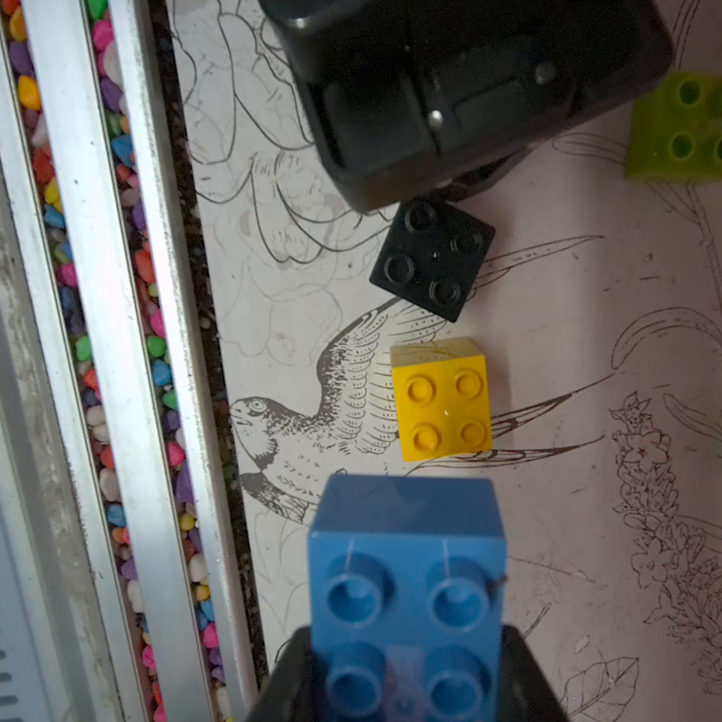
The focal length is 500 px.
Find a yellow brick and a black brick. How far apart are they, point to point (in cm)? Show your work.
Yellow brick: at (440, 397), depth ~ 17.1 cm
Black brick: at (432, 259), depth ~ 16.4 cm
Difference in the image plane ~ 4.2 cm
Depth difference = 17.1 - 16.4 = 0.7 cm
Straight-line distance = sqrt(difference in the image plane**2 + depth difference**2) = sqrt(4.2**2 + 0.7**2) = 4.3 cm
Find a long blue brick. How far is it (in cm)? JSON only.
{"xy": [402, 522], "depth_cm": 8.1}
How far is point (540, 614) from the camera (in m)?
0.234
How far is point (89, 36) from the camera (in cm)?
18.0
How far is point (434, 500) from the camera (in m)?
0.087
